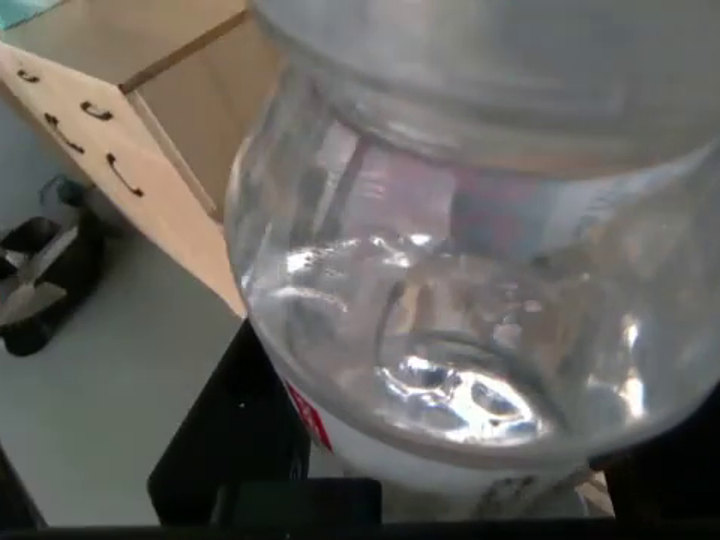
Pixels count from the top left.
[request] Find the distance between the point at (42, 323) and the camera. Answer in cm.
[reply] 154.2 cm
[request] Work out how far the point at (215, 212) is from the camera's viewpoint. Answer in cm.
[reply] 87.6 cm
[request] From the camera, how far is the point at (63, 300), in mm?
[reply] 1600 mm
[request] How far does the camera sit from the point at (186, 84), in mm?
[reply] 762 mm
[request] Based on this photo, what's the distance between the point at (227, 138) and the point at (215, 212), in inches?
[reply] 5.2 in
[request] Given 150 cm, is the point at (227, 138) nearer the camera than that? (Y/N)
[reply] Y
